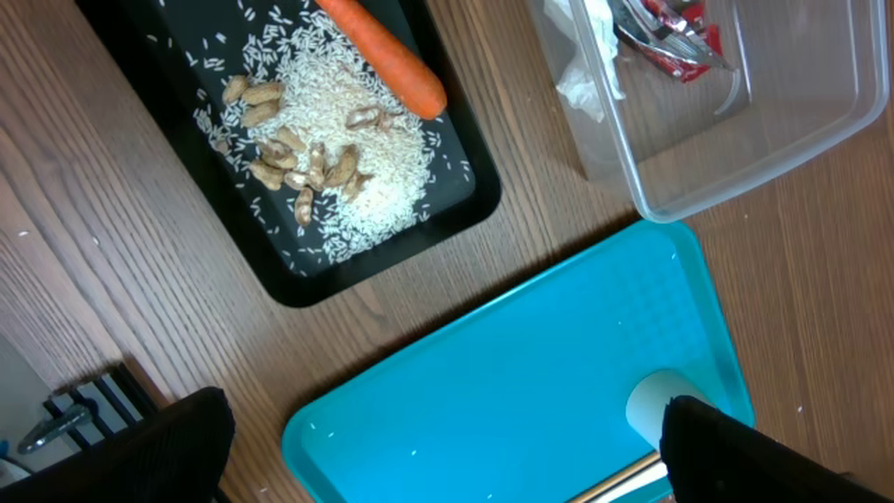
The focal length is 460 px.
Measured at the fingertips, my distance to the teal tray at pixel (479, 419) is 14.1 in.
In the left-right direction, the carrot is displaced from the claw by 1.0 in left.
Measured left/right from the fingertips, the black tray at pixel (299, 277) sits 4.7 in left.
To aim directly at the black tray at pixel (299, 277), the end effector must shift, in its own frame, down.
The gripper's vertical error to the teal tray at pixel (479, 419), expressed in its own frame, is 10.2 in down.
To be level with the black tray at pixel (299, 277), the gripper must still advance 9.6 in.
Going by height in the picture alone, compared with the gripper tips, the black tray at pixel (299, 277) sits higher.
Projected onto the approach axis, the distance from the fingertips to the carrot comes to 10.2 in.
